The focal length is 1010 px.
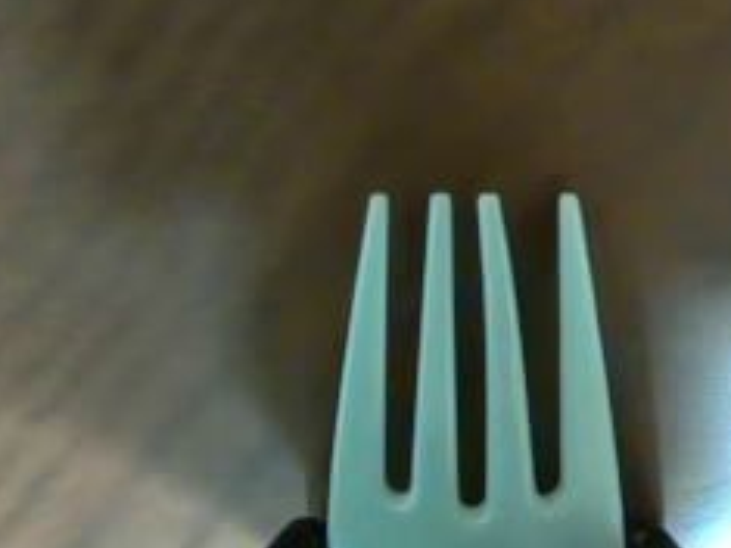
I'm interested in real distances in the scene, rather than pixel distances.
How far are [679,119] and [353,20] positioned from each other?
26 millimetres

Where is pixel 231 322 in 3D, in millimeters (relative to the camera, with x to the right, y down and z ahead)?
(-12, 4, 93)

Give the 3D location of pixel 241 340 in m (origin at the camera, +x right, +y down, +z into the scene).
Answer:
(-0.011, 0.006, 0.093)

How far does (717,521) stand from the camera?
0.297ft

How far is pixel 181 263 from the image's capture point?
0.09 m

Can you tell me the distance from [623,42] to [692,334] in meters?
0.03

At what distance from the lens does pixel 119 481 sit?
0.341 feet

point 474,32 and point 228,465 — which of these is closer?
point 474,32

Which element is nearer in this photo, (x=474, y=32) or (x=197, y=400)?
(x=474, y=32)

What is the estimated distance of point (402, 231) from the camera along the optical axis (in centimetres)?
8.3

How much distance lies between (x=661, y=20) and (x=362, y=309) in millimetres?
33

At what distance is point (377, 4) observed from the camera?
7.7cm

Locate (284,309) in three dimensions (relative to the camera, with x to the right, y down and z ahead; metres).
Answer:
(-0.007, 0.003, 0.091)

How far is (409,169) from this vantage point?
82 millimetres

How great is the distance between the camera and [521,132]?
0.258ft

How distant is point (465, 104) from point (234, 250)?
25 millimetres

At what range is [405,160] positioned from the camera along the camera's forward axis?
8.2cm

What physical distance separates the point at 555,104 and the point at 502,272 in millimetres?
14

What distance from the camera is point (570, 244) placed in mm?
80

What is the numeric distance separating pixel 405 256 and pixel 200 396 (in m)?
0.03
